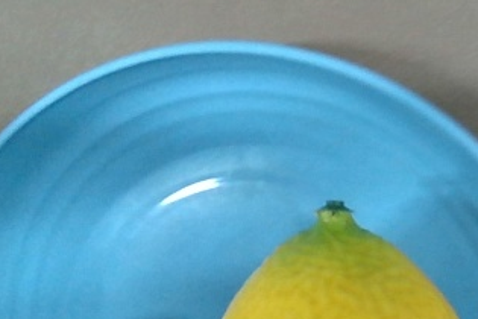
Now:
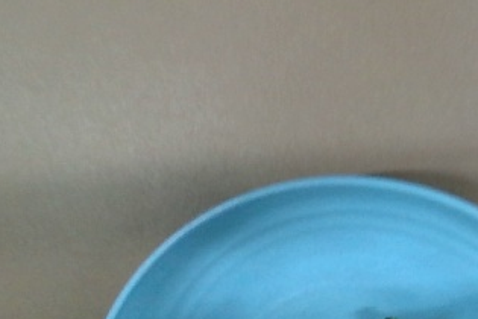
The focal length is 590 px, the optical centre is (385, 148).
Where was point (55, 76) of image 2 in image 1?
out of view
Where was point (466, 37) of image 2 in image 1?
out of view
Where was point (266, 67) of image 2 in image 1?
out of view
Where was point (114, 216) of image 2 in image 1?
out of view
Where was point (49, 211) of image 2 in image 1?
out of view
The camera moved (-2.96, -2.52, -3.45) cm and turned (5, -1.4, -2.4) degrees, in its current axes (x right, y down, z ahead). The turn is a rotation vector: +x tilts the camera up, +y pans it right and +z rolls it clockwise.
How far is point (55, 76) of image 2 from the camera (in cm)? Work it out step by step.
Same point in image 1: out of view, so can't triangulate
Depth ≈ 23.5 cm
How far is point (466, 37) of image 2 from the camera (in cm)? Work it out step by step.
Same point in image 1: out of view, so can't triangulate
Depth ≈ 21.1 cm
